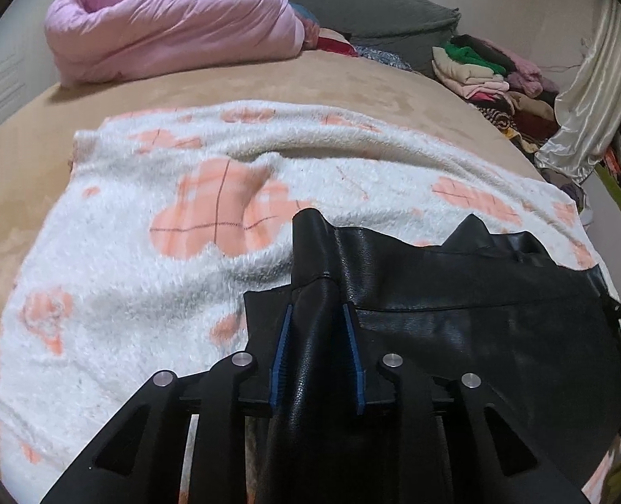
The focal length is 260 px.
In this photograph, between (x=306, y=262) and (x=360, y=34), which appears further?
(x=360, y=34)

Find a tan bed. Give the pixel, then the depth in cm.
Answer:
[359,82], 62.9 cm

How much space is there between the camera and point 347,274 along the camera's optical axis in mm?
127

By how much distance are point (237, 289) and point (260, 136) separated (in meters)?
0.170

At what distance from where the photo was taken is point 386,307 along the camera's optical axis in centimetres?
12.5

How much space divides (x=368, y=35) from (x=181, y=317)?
179.7cm

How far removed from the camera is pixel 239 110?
295 mm

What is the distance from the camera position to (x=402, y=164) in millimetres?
305

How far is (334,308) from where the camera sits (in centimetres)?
10.9

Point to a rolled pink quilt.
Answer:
(177, 27)

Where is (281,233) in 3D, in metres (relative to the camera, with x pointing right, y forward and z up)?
(-0.021, 0.183, 0.013)

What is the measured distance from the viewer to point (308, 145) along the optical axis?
0.850ft

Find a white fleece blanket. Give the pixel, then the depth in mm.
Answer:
(147, 297), 128 mm

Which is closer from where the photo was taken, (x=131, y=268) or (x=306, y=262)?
(x=306, y=262)

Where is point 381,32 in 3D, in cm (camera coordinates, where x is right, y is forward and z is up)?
(43.8, 116.0, 138.8)

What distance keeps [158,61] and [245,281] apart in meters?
0.668

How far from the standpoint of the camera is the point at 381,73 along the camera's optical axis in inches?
33.49

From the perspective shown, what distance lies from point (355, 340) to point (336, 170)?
21.0 centimetres

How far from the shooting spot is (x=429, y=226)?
0.233 metres

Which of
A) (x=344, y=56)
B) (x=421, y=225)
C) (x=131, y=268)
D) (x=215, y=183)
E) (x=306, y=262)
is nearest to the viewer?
(x=306, y=262)

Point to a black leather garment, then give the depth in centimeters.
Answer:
[464,318], 12.8 centimeters
